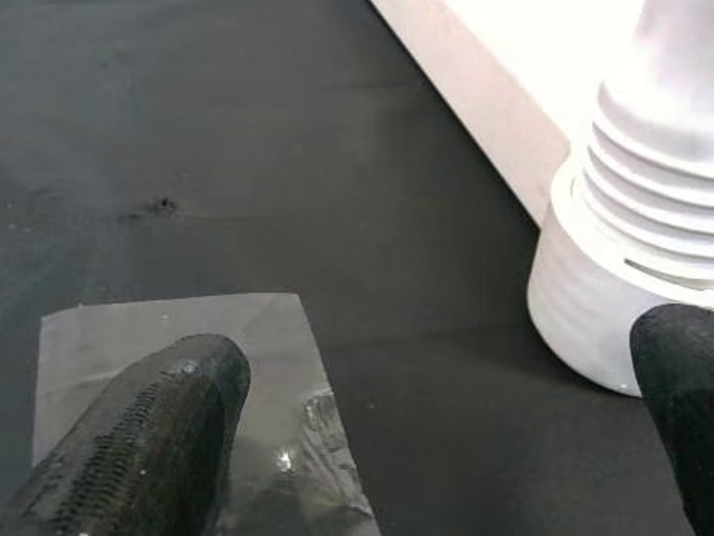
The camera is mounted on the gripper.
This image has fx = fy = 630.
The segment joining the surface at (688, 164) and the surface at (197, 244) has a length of 5 inches.
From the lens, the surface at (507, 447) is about 6 inches away.
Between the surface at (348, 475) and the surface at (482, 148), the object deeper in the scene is the surface at (482, 148).
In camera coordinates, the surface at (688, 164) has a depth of 4 inches.
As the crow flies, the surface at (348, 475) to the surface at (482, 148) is 5 inches.
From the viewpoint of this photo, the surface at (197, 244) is 7 inches away.
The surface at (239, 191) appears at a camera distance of 8 inches.
